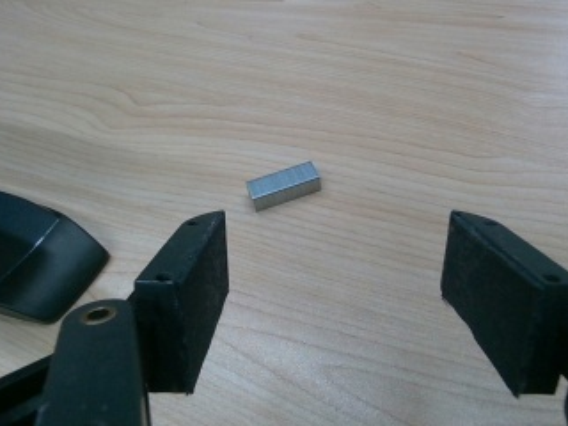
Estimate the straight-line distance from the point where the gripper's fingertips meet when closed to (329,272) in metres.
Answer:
0.056

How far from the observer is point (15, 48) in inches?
13.01

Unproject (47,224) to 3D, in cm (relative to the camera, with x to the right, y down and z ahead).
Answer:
(-10.8, 0.5, 18.1)

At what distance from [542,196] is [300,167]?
0.115m

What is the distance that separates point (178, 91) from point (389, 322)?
0.203m

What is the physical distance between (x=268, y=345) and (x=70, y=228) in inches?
4.19

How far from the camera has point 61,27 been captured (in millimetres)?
346

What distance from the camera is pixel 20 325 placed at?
0.168m

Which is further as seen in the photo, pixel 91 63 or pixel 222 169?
pixel 91 63

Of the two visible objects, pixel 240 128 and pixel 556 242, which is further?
pixel 240 128

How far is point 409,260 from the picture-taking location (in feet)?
0.535

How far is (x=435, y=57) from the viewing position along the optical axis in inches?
9.98

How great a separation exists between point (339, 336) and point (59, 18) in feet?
1.247

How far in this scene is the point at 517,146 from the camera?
196 millimetres

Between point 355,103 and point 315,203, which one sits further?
point 355,103

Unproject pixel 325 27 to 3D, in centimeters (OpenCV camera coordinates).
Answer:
(3.2, -14.3, 29.4)

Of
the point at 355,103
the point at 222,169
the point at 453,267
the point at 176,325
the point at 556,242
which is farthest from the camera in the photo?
the point at 355,103

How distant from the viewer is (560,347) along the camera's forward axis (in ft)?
0.220

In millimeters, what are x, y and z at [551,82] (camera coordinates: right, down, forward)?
(162, -79, 224)

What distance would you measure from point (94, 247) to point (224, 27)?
0.215m

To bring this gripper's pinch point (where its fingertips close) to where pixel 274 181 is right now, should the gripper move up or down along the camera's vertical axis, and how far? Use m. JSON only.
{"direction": "up", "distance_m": 0.021}

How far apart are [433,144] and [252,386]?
150 millimetres

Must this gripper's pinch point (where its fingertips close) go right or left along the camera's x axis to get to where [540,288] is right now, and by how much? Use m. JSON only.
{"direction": "right", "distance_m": 0.031}

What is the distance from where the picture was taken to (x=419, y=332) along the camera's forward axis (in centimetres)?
14.4

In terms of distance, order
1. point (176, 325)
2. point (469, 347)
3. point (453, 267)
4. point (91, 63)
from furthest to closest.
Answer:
1. point (91, 63)
2. point (469, 347)
3. point (453, 267)
4. point (176, 325)

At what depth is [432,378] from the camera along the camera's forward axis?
5.25 inches

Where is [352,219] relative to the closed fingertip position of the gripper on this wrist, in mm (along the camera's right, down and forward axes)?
(18, -3, 68)
